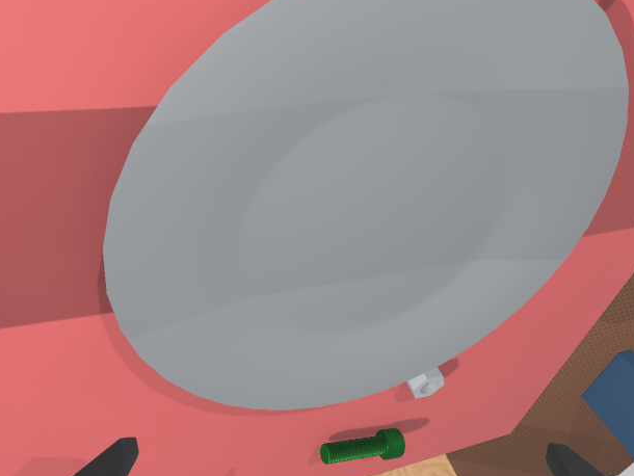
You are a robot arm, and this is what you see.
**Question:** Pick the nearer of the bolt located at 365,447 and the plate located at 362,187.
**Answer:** The plate

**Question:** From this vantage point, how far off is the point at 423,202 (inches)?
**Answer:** ~9.3 inches

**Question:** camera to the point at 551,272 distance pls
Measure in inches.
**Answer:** ~11.6 inches

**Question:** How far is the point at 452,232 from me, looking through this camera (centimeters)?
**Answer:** ~26.1 centimeters

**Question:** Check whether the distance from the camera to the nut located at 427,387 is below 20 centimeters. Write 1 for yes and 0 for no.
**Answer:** 0

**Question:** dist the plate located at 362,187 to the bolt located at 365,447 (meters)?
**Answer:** ~0.261 meters

